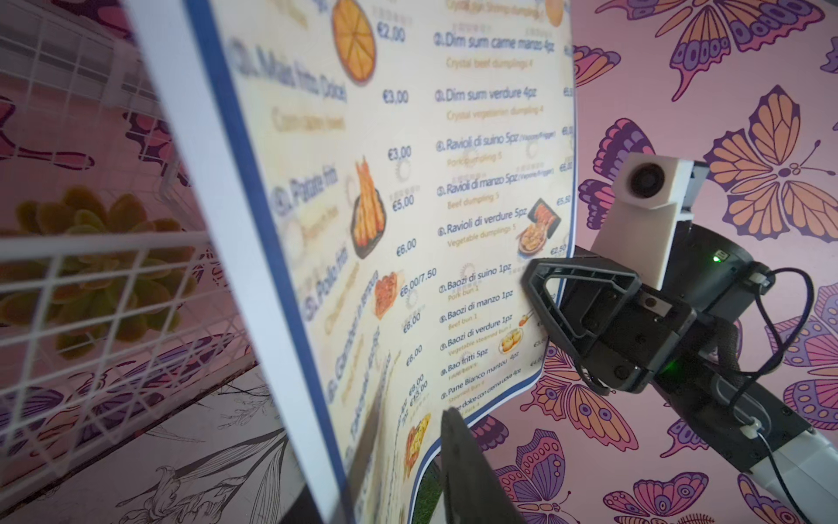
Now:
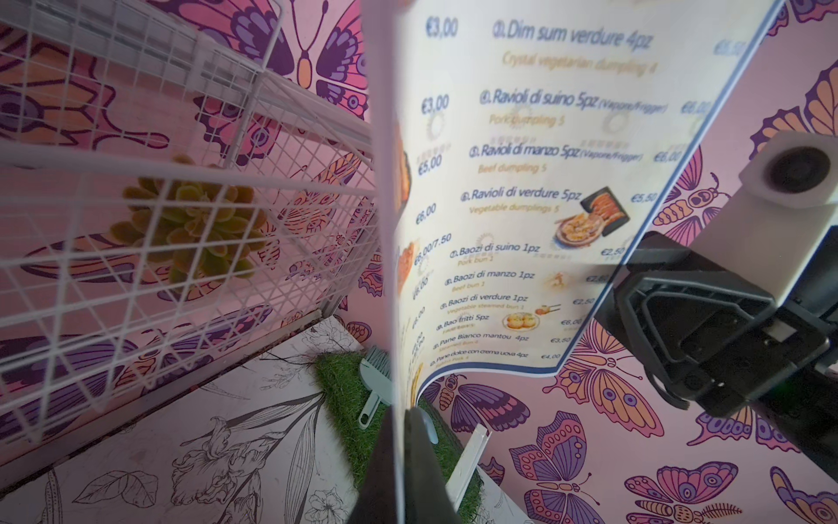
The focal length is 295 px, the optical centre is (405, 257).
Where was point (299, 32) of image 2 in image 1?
hidden
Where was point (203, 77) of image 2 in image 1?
[125, 91]
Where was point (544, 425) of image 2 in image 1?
[523, 444]
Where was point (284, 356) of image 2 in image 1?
[247, 388]
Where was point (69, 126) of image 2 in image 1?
out of view
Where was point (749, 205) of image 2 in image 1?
moved
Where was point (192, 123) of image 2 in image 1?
[120, 142]
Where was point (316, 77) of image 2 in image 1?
hidden
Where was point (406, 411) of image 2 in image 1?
moved
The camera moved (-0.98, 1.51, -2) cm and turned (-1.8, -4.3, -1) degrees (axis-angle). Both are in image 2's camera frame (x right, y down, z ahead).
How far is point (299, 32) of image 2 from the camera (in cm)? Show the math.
Match in image 1: hidden, so can't triangulate
Depth by eye ≈ 27.1 cm
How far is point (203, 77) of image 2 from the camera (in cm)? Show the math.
Match in image 1: (125, 91)
Lens distortion: small, but non-square pixels can throw off triangulation
Depth by eye ≈ 19.1 cm
